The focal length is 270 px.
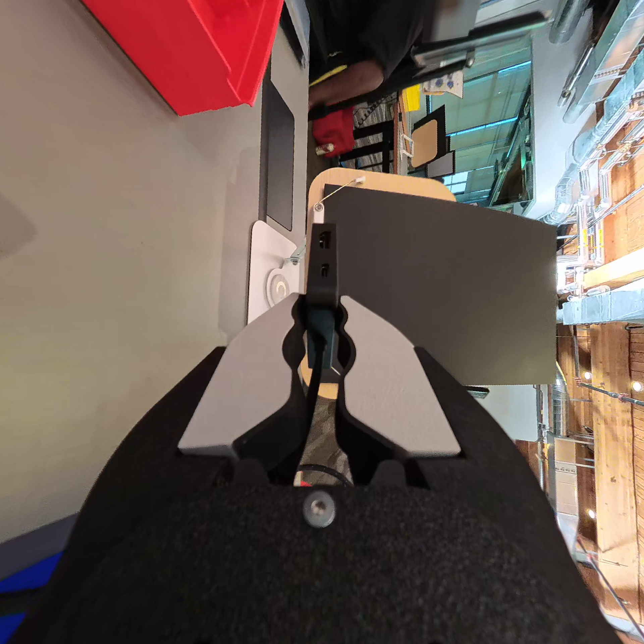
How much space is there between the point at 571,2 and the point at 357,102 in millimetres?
5622

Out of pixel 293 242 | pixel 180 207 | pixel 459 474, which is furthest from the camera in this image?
pixel 293 242

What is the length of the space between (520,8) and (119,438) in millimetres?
7336

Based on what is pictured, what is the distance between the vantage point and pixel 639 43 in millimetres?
3120

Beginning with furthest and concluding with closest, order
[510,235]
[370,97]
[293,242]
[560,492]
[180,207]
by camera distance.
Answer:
[560,492] → [370,97] → [293,242] → [510,235] → [180,207]

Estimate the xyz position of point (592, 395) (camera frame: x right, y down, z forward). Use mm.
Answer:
(4082, 1111, 4077)

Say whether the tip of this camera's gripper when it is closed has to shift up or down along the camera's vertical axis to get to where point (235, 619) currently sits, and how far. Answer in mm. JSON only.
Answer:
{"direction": "down", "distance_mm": 52}

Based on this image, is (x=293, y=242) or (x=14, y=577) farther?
(x=293, y=242)

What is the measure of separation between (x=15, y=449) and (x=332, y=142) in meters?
2.769

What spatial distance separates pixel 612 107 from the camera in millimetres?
3141

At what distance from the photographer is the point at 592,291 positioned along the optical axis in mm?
3580

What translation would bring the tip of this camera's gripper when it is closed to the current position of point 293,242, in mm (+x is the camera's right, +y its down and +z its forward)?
(-61, -163, 444)

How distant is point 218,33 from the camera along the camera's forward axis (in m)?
0.360

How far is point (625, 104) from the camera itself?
2.920 meters

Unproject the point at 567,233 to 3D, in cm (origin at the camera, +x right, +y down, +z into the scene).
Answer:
(421.9, -152.5, 464.6)

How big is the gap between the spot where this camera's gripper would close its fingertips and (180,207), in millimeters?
282

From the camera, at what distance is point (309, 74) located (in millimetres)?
1081

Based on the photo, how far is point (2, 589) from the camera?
0.184m

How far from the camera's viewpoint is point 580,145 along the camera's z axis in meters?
3.781

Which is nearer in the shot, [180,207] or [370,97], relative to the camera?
[180,207]

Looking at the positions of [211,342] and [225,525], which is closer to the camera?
[225,525]

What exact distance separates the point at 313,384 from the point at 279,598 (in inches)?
3.32

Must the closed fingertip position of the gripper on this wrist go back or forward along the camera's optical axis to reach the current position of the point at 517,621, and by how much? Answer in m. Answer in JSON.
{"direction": "back", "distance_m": 0.105}

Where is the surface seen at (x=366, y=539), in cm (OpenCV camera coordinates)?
(0.7, 3.7, 4.5)

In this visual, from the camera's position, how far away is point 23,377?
0.202m

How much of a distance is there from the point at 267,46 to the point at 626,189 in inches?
227.64

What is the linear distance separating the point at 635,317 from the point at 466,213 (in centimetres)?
326.5
